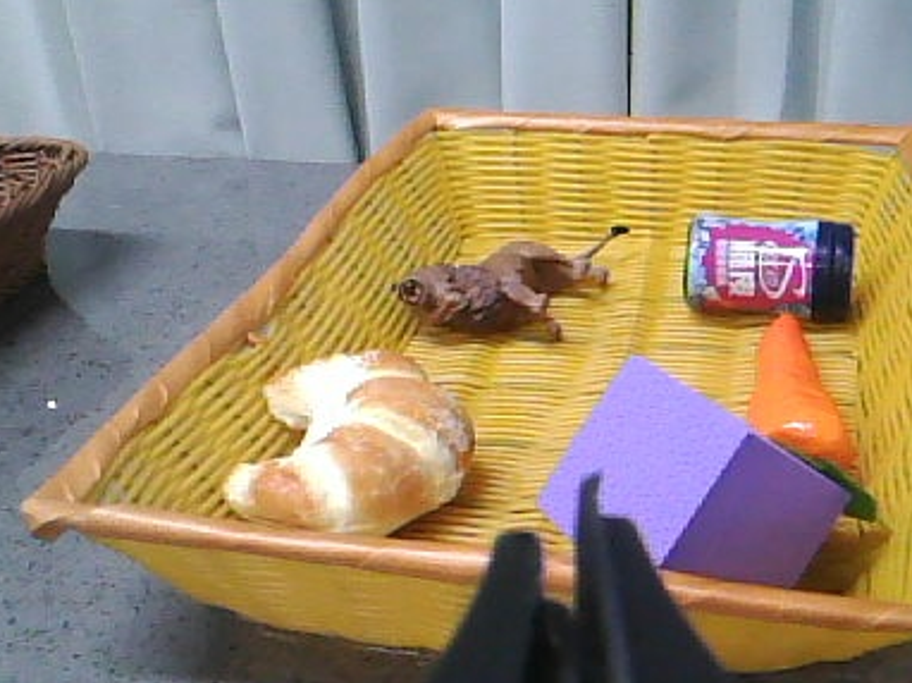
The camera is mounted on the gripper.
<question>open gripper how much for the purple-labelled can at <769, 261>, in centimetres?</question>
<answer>roughly 4.4 cm</answer>
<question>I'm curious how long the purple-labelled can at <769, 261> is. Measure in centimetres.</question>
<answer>roughly 7.7 cm</answer>
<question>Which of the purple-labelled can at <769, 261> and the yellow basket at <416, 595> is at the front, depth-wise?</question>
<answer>the yellow basket</answer>
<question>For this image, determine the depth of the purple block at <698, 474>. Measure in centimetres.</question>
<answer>roughly 34.2 cm</answer>
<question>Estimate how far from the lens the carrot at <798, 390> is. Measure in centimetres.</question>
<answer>roughly 44.7 cm</answer>
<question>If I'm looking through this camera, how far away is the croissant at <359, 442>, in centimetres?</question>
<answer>roughly 40.7 cm</answer>
